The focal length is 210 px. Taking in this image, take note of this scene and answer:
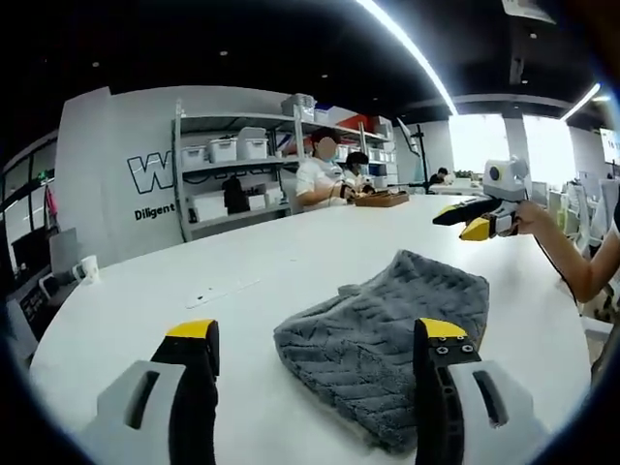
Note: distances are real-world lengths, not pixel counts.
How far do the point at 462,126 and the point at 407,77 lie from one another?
8.072ft

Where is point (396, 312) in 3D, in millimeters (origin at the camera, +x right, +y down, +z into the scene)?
(89, 85, 196)

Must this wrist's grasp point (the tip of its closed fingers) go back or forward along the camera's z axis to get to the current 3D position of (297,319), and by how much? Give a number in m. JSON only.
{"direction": "forward", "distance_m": 0.067}

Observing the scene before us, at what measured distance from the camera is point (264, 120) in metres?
2.285

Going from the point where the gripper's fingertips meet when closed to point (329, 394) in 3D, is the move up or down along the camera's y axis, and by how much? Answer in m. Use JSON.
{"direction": "down", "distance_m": 0.063}

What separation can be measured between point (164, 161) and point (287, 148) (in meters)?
1.810

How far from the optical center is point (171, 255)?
62.9 centimetres

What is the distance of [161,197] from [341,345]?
2620 millimetres

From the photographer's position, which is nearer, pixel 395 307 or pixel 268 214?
pixel 395 307

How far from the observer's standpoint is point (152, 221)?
188.5cm

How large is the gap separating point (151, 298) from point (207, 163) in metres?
2.008

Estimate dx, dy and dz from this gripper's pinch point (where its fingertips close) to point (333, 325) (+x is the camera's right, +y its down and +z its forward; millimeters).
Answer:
(22, 40, 63)

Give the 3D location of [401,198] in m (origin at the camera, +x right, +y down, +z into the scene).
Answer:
(0.581, -0.230, 1.258)

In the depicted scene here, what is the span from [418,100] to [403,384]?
5.433 meters

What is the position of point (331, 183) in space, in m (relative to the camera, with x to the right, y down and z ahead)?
(0.130, -0.355, 1.444)

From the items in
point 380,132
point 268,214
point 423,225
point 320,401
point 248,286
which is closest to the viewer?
point 320,401

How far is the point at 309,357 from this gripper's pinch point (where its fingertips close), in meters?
0.058

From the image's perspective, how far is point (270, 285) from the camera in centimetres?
36.4

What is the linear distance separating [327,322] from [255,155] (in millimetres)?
2234

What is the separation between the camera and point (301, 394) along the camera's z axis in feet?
0.456

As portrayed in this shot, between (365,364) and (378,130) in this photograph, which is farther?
(378,130)

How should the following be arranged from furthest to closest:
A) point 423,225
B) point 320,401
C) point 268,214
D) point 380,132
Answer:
point 380,132
point 268,214
point 423,225
point 320,401

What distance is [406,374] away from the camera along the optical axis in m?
0.117

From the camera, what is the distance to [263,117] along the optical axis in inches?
85.01

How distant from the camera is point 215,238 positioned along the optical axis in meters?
0.823

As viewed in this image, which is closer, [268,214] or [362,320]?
[362,320]

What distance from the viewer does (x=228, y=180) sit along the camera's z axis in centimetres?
234.1
